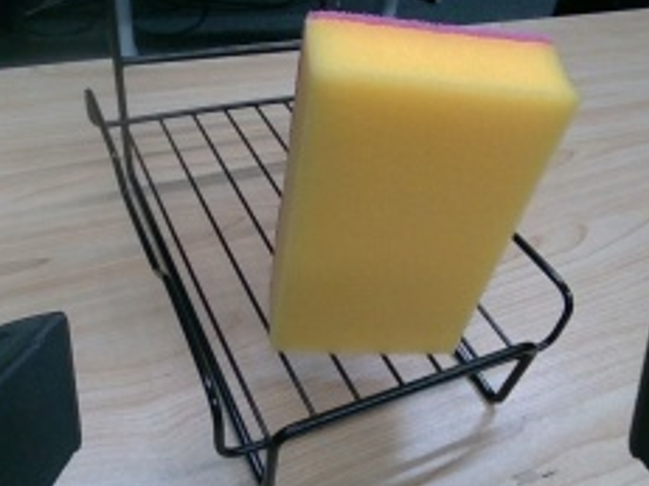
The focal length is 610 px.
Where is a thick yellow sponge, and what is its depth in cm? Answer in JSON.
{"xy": [434, 108], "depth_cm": 15.0}
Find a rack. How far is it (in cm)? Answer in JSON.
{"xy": [198, 155], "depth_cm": 34.8}
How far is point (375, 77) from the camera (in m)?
0.144
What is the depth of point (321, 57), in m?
0.145
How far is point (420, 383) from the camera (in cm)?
20.5
